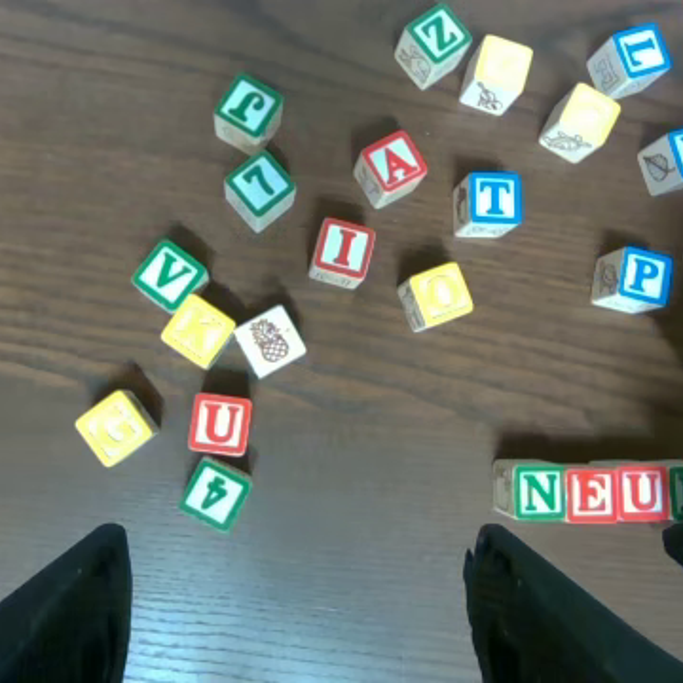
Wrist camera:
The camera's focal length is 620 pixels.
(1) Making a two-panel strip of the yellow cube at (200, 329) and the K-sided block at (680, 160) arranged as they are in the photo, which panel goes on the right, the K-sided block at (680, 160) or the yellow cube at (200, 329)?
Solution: the K-sided block
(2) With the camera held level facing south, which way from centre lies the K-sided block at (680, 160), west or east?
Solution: west
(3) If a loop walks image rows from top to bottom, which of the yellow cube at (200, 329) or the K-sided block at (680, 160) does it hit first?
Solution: the K-sided block
